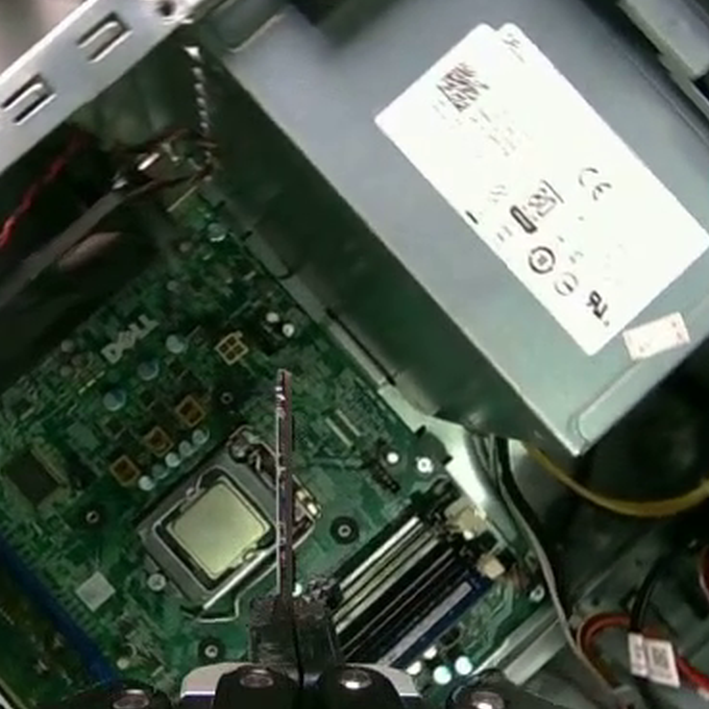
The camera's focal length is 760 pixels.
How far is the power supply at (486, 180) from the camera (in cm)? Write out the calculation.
Real size ~ 11.9 cm
Endpoints: (335, 14), (664, 375)
Apparent size = sqrt((664 - 335)**2 + (375 - 14)**2) = 488 px
Distance = focal length * real size / apparent size = 760 * 11.9 / 488 = 18.5 cm
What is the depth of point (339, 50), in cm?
18.6
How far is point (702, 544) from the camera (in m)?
0.30
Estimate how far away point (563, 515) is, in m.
0.33
